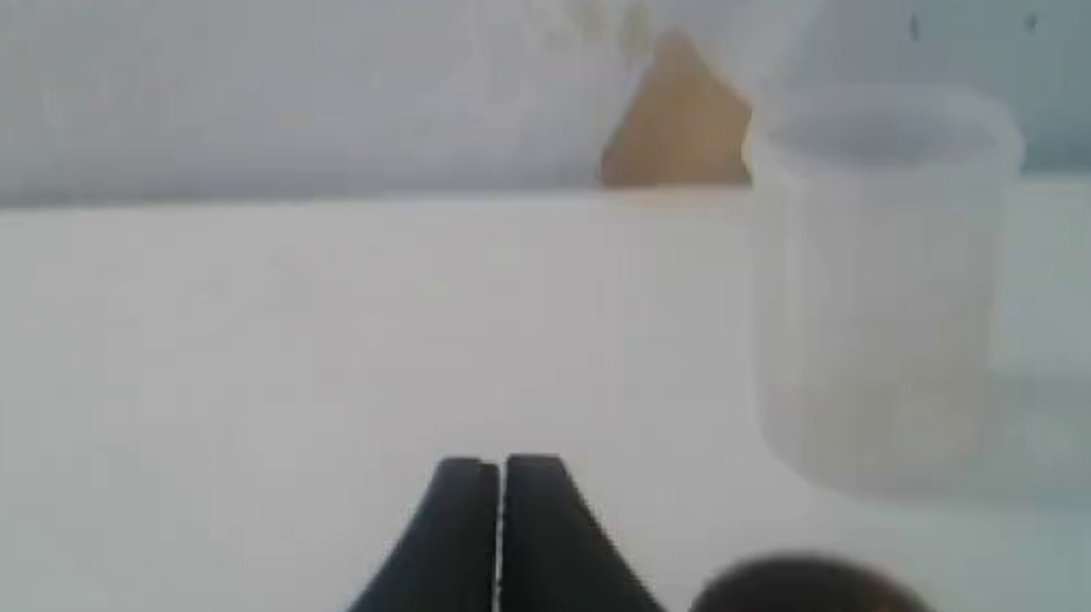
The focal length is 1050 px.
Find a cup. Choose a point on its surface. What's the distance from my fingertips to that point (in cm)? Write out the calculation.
Where the fingertips would meet: at (498, 515), depth ≈ 12.0 cm
Cup: at (883, 183), depth ≈ 37.5 cm
Ahead = object depth - fingertip depth = 37.5 - 12.0 = 25.5 cm
Right of the fingertips ≈ 14.0 cm
Down from the fingertips ≈ -5.0 cm
Straight-line distance = √(ahead² + right² + down²) = √(25.5² + 14.0² + (-5.0)²) = 29.5 cm
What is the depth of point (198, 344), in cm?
59.3
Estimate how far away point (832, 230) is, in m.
0.39
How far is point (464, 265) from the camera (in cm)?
65.7
